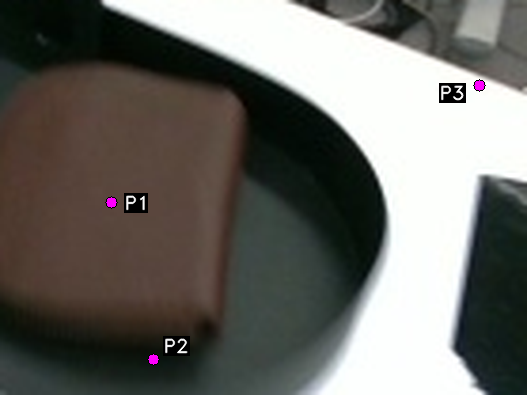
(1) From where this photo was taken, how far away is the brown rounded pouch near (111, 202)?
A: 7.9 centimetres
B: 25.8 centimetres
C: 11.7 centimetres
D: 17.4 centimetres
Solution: B
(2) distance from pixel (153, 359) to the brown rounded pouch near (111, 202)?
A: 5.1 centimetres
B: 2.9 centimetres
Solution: A
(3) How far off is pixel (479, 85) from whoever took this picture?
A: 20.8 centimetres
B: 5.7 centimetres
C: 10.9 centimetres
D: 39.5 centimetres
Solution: D
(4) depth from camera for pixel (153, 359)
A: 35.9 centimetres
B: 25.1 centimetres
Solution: B
